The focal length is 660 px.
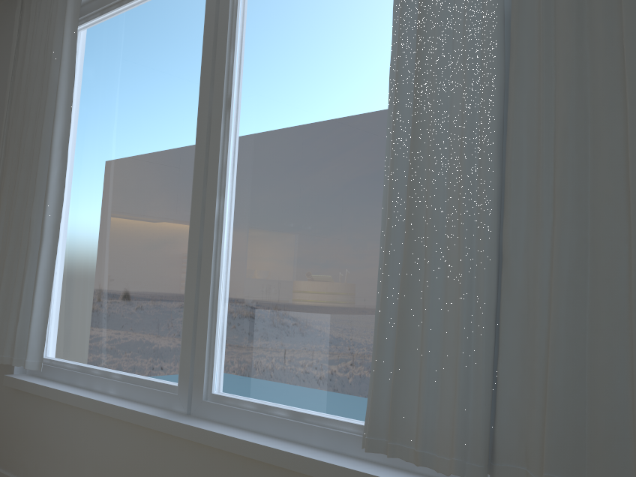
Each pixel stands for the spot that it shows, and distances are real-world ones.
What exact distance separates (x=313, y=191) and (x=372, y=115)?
1.10 feet

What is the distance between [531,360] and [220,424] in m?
1.26

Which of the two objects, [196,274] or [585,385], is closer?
[585,385]

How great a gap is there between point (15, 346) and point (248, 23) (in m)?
1.85

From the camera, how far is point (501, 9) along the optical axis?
163 centimetres

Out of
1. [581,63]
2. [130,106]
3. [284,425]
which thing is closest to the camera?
[581,63]

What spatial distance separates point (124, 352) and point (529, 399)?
1.94m

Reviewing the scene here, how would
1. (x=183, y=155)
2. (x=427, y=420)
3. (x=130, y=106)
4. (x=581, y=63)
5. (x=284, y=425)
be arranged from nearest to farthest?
(x=581, y=63) < (x=427, y=420) < (x=284, y=425) < (x=183, y=155) < (x=130, y=106)

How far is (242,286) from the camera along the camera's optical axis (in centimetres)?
244

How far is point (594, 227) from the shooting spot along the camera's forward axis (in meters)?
1.45

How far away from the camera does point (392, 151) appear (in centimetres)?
182

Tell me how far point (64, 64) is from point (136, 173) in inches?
30.0

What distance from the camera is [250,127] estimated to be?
2499mm

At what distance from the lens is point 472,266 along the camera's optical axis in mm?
1585

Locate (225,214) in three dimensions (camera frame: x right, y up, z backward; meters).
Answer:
(-0.35, 0.09, -2.54)

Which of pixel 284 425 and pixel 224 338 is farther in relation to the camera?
pixel 224 338

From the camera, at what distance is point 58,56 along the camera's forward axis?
332cm

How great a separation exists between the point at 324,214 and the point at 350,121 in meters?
0.32

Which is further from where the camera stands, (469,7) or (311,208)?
(311,208)

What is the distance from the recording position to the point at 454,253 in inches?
64.1

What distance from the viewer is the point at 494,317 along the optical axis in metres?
1.56

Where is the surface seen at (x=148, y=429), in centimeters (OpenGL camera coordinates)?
(-65, -73, -259)

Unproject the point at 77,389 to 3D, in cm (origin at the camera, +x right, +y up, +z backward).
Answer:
(-107, -67, -301)
